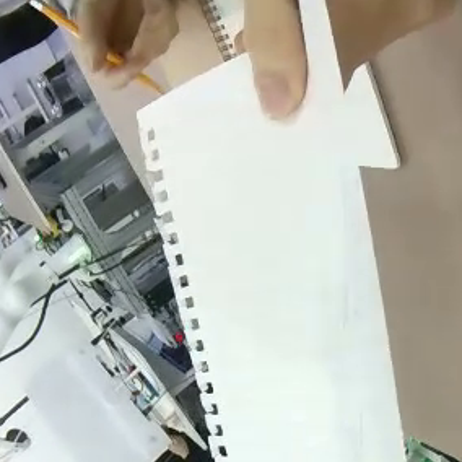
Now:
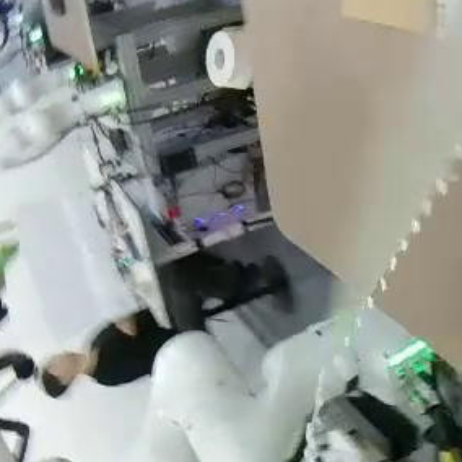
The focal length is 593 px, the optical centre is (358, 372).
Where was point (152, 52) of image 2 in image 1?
[103, 194]
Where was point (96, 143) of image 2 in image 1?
[81, 297]
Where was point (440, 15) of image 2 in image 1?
hidden
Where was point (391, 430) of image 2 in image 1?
out of view
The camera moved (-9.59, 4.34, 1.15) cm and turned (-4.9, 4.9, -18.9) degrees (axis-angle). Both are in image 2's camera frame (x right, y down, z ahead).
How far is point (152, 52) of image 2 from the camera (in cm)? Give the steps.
In image 1: (103, 194)
Lens distortion: too large to triangulate
Estimated depth: about 204.6 cm
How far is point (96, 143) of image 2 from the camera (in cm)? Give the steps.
In image 1: (81, 297)
Lens distortion: too large to triangulate
Estimated depth: about 235.3 cm
